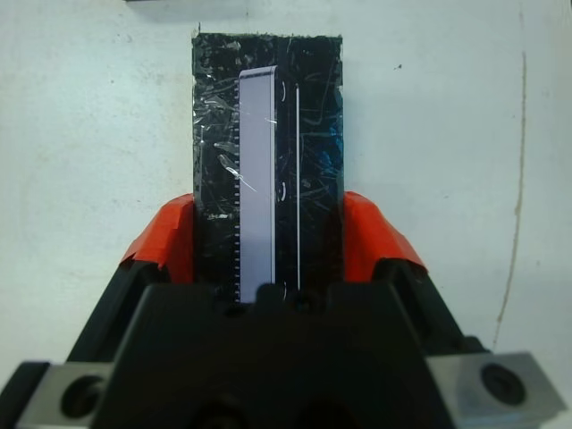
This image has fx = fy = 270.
(1) please estimate depth for the spot at 517,310
Measure in centimeters.
Solution: 13.9
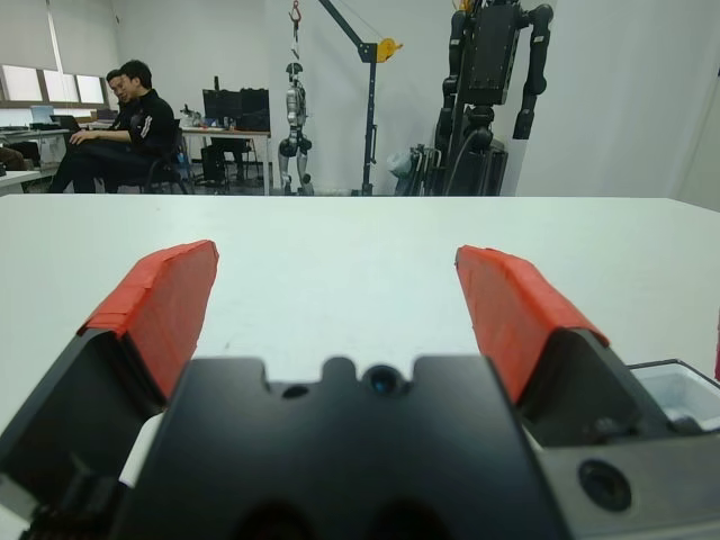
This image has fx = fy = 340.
(2) please estimate depth for the spot at 281,70
Measure in centimeters.
Solution: 237.1
